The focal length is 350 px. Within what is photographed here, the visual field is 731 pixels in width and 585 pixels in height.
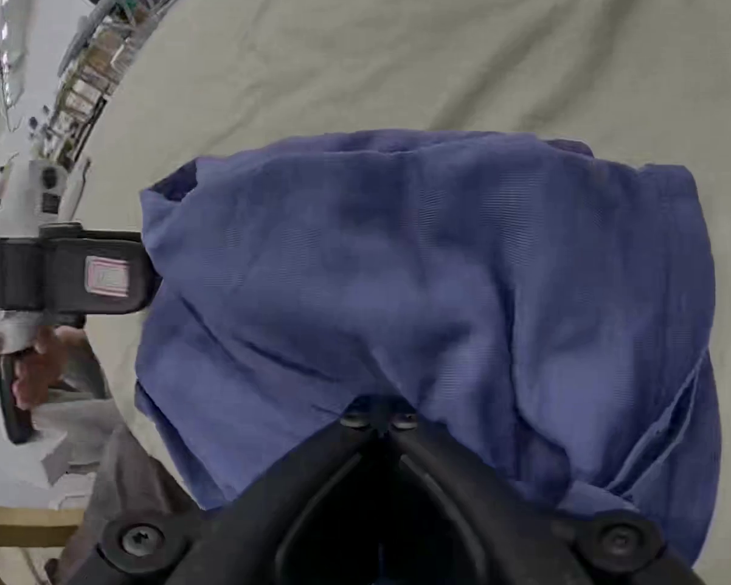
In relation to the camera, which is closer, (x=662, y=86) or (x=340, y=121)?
(x=662, y=86)

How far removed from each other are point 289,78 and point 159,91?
38.3cm

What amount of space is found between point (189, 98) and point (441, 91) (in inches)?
13.07

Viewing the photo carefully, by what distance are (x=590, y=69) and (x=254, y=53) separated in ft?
0.987

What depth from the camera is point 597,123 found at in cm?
10.8

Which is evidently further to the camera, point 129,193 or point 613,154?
point 129,193

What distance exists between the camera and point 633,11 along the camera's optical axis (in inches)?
3.92

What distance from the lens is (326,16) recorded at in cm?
22.7

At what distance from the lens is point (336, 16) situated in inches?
8.60

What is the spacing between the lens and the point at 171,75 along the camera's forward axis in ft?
1.378

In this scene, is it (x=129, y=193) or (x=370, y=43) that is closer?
(x=370, y=43)

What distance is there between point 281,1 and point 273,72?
0.151 m

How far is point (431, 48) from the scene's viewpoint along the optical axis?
0.161 m

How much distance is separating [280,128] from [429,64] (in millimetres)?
108

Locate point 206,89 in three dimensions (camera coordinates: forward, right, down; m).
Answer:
(0.310, -0.179, -0.217)

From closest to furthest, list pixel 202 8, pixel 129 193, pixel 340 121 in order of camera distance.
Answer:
pixel 340 121, pixel 129 193, pixel 202 8

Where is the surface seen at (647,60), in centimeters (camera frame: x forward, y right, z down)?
(9.6, 13.0, -10.1)

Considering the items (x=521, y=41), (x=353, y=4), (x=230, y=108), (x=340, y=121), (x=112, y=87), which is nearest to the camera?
(x=521, y=41)

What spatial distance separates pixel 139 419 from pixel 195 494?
99 millimetres

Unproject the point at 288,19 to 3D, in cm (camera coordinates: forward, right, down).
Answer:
(26.1, -8.0, -26.3)

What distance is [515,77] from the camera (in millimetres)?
131

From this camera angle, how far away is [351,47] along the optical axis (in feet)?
0.644

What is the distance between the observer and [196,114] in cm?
30.1
